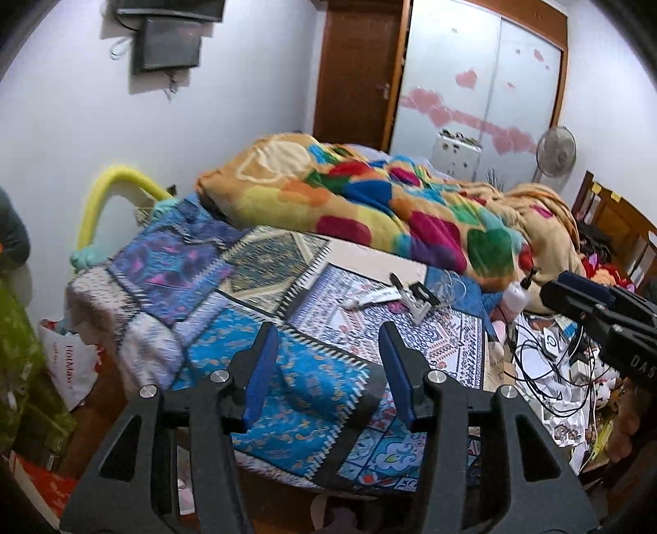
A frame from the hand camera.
**Is the white wrapper at pixel (x=376, y=297) in front of point (x=306, y=430), as seen from the camera? Return a boolean.**
False

**What depth would a depth sensor at the camera report for the white bottle at pixel (x=515, y=295)? Answer in mm.**
463 millimeters

**Compare point (x=277, y=132) with the rumpled multicoloured blanket at pixel (x=370, y=196): which one is closer to the camera?**
The rumpled multicoloured blanket at pixel (x=370, y=196)

**the depth at point (x=310, y=250)? Answer in mm.**
532 millimeters

**What depth does the camera see point (x=157, y=213) at? Answer in mm.**
716 millimeters

